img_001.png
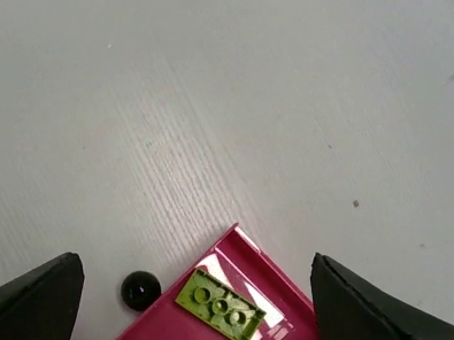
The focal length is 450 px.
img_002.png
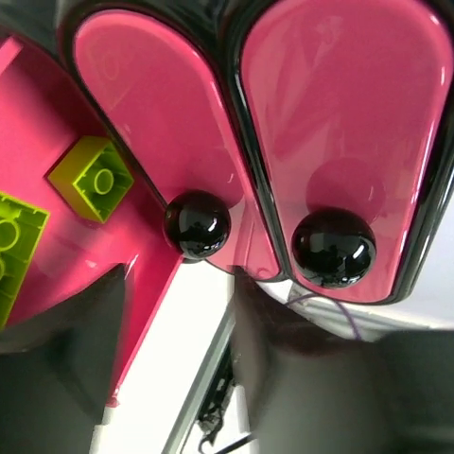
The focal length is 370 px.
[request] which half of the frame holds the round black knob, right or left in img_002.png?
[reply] Right
